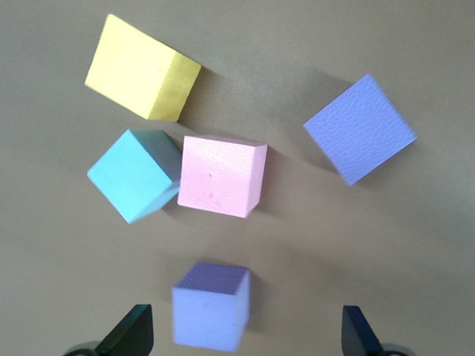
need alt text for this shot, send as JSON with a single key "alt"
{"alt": "Pastel yellow, cyan, pink and periwinkle cubes on a plain grey-brown surface, with black gripper tips at the bottom edge"}
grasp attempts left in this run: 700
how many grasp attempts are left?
There are 700 grasp attempts left in this run.
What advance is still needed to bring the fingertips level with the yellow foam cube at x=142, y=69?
About 10.7 cm
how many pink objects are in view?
just one
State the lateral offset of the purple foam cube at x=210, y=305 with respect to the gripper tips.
4.1 cm to the left
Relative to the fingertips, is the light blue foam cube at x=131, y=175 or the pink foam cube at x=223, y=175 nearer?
The pink foam cube
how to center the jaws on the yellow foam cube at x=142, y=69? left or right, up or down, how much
9.0 cm to the left, 16.1 cm up
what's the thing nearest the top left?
a yellow cube
